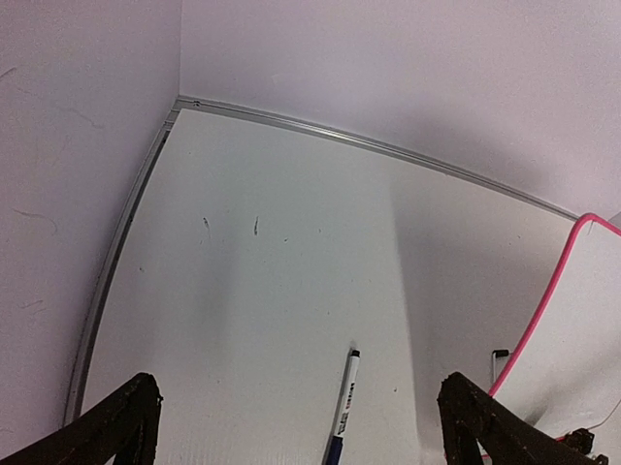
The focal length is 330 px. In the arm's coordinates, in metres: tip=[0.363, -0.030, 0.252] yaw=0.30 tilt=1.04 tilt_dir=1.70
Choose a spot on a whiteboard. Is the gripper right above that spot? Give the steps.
Whiteboard: at (283, 249)
Where the gripper would land: (233, 406)
Offset right in the image: about 0.047 m
Offset up in the image: about 0.190 m
Image right, in the arm's axes = (cos(yaw), sin(yaw)) = (cos(0.30), sin(0.30)) = (0.955, 0.296)
Image up, in the arm's axes = (-sin(yaw), cos(yaw)) = (-0.296, 0.955)
Move = offset right * image right + offset up * image up = 0.047 * (0.955, 0.296) + 0.190 * (-0.296, 0.955) = (-0.011, 0.195) m
Target = tip + move = (0.363, -0.030) + (-0.011, 0.195) = (0.352, 0.165) m
Distance to move = sqrt((-0.011)^2 + 0.195^2) = 0.195 m
Lined up (within 0.02 m)? 0.195 >= 0.02, so no
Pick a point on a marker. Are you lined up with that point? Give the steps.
Marker: at (335, 449)
Where the gripper would land: (233, 406)
Offset right in the image: about 0.107 m
Offset up in the image: about -0.047 m
Image right, in the arm's axes = (cos(yaw), sin(yaw)) = (cos(0.30), sin(0.30)) = (0.955, 0.296)
Image up, in the arm's axes = (-sin(yaw), cos(yaw)) = (-0.296, 0.955)
Move = offset right * image right + offset up * image up = 0.107 * (0.955, 0.296) + (-0.047) * (-0.296, 0.955) = (0.116, -0.013) m
Target = tip + move = (0.363, -0.030) + (0.116, -0.013) = (0.479, -0.043) m
Distance to move = sqrt(0.116^2 + (-0.013)^2) = 0.117 m
Lined up (within 0.02 m)? 0.117 >= 0.02, so no
